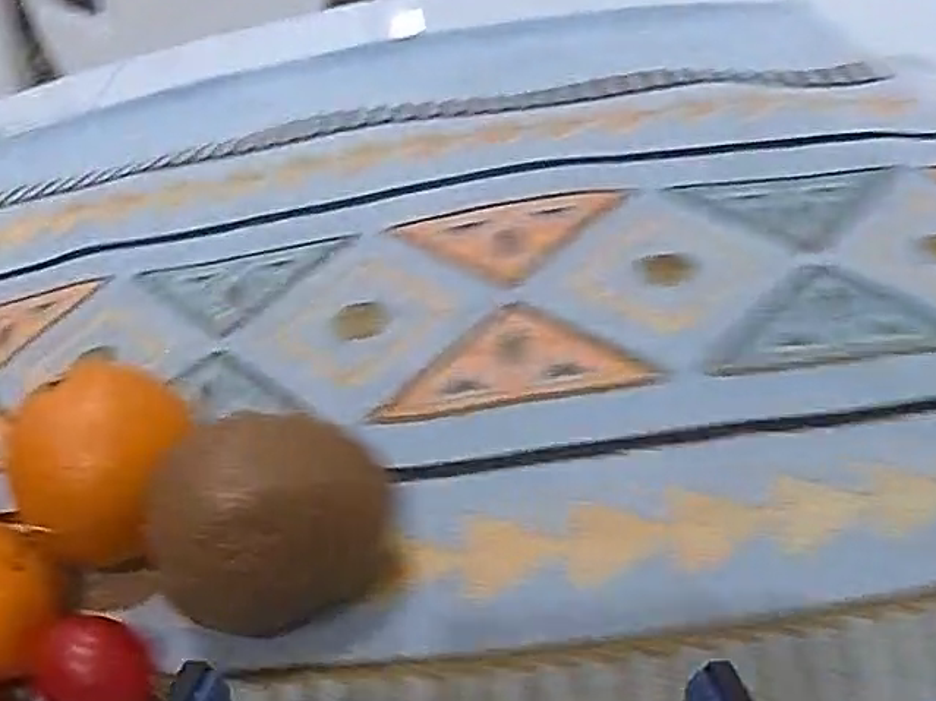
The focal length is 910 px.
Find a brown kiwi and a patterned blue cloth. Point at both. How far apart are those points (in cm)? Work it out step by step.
Brown kiwi: pixel (265, 521), depth: about 19.5 cm
Patterned blue cloth: pixel (599, 309), depth: about 27.6 cm
Offset in the image plane: about 10.5 cm
Depth offset = 27.6 - 19.5 = 8.1 cm
Distance = sqrt(offset in the image plane^2 + depth offset^2) = sqrt(10.5^2 + 8.1^2) = 13.3 cm
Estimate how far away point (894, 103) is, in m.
0.325
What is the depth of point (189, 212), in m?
0.354
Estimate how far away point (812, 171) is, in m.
0.300
